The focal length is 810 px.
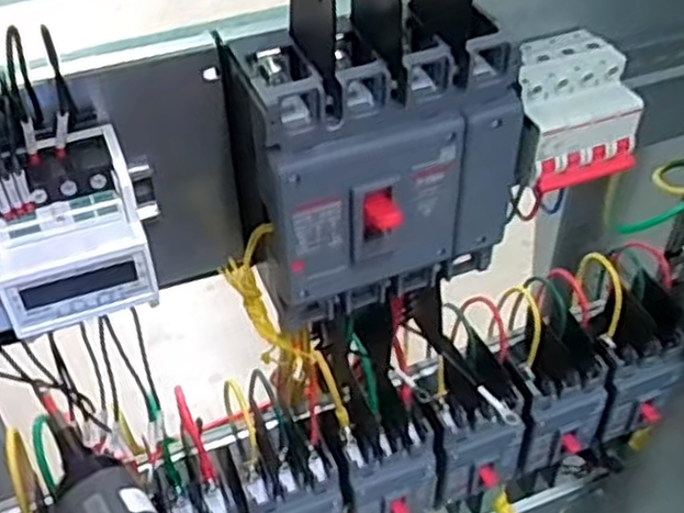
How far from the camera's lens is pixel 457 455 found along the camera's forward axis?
673 millimetres

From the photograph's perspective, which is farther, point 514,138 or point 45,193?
point 514,138

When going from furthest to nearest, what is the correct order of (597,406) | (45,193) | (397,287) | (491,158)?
(597,406) → (397,287) → (491,158) → (45,193)

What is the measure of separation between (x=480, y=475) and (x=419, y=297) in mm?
208

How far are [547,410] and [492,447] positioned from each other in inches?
2.23

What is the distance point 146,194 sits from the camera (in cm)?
46.7

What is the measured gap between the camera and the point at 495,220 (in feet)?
1.598

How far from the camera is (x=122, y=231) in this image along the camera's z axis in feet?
1.322

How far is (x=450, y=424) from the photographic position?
67.3 centimetres

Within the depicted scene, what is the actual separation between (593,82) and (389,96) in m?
0.144

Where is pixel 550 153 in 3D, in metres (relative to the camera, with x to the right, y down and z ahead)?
(0.121, -0.060, 0.477)

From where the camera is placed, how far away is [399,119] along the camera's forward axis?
1.375 feet

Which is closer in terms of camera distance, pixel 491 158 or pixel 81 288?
pixel 81 288

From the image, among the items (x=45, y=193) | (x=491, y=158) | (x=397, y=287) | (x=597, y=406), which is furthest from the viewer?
(x=597, y=406)

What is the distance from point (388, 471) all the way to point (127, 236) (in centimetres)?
34.7

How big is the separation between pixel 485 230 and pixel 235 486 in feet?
0.967

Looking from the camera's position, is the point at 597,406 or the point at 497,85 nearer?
the point at 497,85

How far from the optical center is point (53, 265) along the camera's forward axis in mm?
390

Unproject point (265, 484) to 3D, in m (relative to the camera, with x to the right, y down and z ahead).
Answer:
(-0.060, 0.178, 0.630)

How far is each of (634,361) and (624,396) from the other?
0.035 m

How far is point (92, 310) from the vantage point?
16.51 inches

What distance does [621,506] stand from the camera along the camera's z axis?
0.997 m

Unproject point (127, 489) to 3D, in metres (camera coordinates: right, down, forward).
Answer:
(-0.089, 0.096, 0.334)
